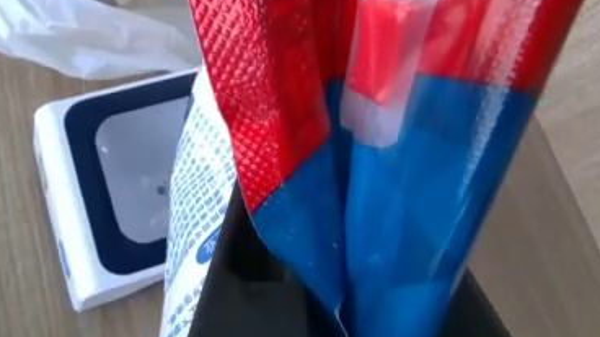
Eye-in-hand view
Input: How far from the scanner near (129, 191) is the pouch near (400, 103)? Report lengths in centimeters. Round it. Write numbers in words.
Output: twenty centimetres
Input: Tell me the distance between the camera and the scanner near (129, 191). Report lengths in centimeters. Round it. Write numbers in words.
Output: twenty-four centimetres
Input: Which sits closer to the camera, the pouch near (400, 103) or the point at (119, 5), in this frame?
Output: the pouch near (400, 103)
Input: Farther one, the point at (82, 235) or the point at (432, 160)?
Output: the point at (82, 235)
